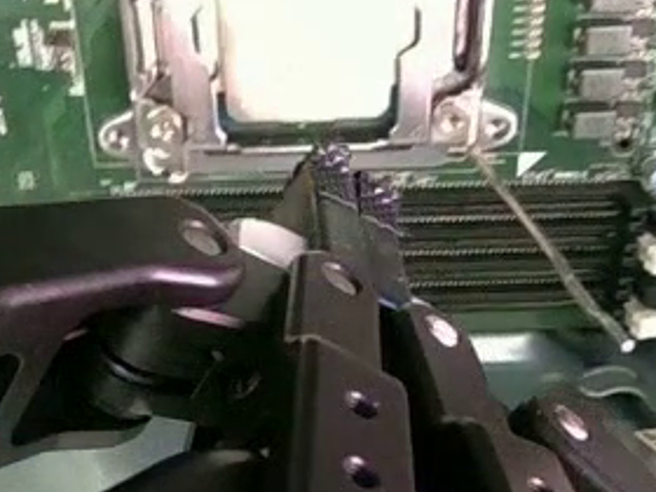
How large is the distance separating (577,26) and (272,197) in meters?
0.08

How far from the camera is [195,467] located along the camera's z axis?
0.274ft

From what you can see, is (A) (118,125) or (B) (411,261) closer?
(A) (118,125)

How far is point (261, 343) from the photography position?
4.38 inches

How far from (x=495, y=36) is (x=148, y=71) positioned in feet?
0.27

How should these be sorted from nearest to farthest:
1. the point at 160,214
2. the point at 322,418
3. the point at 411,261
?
the point at 322,418 → the point at 160,214 → the point at 411,261

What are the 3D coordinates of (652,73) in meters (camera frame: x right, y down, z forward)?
(0.077, -0.041, 0.228)

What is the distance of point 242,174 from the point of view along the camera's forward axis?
234 mm

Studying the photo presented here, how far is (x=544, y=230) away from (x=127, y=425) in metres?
0.16

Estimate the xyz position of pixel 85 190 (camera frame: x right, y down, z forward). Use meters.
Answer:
(-0.063, -0.014, 0.237)

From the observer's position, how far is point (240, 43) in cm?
21.1

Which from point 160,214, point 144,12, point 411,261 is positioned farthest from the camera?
point 411,261

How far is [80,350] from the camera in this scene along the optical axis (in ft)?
0.35

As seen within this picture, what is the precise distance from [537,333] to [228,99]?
0.11 m

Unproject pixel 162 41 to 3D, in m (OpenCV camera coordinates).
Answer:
(-0.038, -0.047, 0.212)

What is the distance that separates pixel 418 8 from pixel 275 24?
0.105ft

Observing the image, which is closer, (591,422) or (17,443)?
(17,443)

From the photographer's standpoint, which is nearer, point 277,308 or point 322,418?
point 322,418

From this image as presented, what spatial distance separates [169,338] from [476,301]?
0.538ft

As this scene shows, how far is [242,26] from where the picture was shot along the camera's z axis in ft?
0.69

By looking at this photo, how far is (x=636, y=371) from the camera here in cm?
25.4

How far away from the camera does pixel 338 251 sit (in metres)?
0.13

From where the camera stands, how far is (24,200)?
9.39 inches
